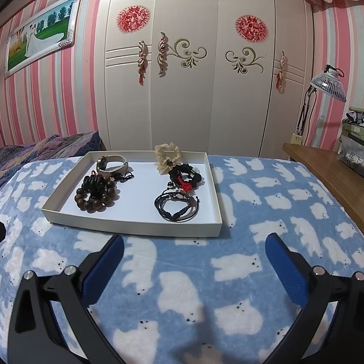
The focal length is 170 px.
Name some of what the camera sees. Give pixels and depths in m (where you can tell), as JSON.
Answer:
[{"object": "cream flower scrunchie", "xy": [168, 154], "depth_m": 0.423}, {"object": "white shallow tray", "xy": [134, 225], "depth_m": 0.248}, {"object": "brown wooden bead bracelet", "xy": [95, 197]}, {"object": "wooden desk", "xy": [355, 193]}, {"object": "lamp", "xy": [328, 81]}, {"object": "white wardrobe", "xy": [193, 84], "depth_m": 0.965}]

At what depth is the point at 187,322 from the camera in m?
0.153

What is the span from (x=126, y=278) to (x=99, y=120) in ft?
3.770

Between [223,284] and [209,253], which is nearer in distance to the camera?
[223,284]

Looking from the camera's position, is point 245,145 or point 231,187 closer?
point 231,187

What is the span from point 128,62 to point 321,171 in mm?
1161

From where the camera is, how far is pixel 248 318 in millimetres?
151

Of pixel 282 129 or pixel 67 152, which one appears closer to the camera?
pixel 67 152

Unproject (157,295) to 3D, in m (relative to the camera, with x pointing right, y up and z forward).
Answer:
(-0.034, -0.143, 0.183)

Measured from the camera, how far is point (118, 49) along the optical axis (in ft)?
2.625

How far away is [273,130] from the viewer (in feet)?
3.678

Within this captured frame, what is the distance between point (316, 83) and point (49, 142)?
1.837 meters

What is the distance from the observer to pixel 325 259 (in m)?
0.202

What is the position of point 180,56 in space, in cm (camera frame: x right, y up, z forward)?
(-2.2, 77.2, 85.4)

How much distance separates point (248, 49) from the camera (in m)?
0.812

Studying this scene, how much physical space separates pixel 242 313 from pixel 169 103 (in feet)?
3.643

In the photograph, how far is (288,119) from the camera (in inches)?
42.07

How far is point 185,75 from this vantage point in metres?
0.930
